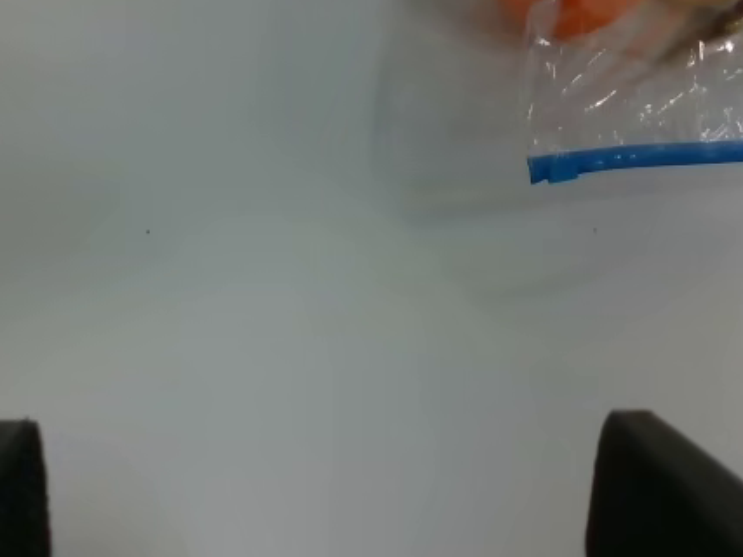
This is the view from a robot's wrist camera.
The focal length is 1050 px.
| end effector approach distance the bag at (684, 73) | 0.385 metres |
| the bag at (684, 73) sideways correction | right by 0.179 metres |
